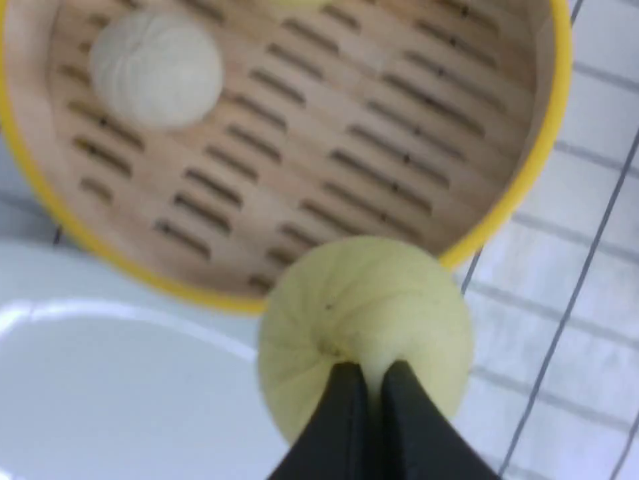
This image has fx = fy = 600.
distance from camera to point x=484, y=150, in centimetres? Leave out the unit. 25.0
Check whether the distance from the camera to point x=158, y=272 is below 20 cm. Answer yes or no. No
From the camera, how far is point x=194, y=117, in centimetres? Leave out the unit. 25.8
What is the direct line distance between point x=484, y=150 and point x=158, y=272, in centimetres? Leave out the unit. 14.5
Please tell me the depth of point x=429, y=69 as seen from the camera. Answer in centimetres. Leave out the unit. 25.6
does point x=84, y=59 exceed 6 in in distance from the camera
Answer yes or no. Yes
